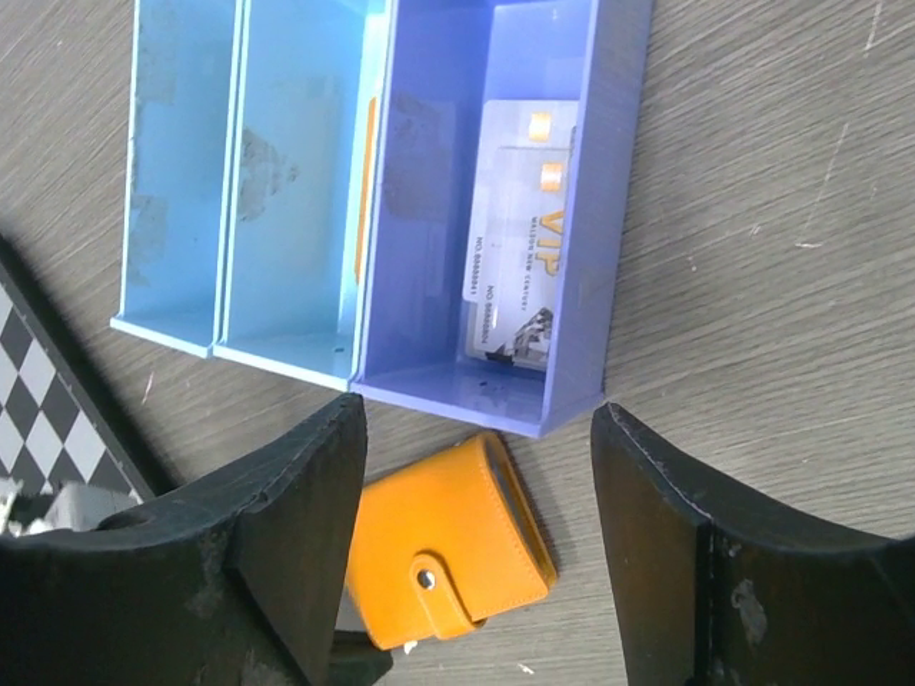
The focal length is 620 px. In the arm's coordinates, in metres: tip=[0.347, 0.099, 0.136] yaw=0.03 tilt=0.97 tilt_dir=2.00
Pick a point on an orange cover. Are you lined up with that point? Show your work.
Orange cover: pixel (449, 565)
Going straight down, the gripper lands at: (562, 396)
Gap right in the picture ~ -0.076 m
Gap up in the picture ~ -0.085 m
Picture right, in the arm's axes = (cos(yaw), sin(yaw)) = (cos(0.03), sin(0.03)) = (1.000, 0.030)
Picture up, in the arm's axes = (-sin(yaw), cos(yaw)) = (-0.030, 1.000)
Move = gap right * picture right + gap up * picture up = -0.076 * (1.000, 0.030) + (-0.085) * (-0.030, 1.000) = (-0.073, -0.087) m
New position = tip + move = (0.347, 0.099) + (-0.073, -0.087) = (0.274, 0.012) m
Distance to move = sqrt((-0.073)**2 + (-0.087)**2) = 0.114 m
Lined up (within 0.02 m)? 0.114 >= 0.02, so no
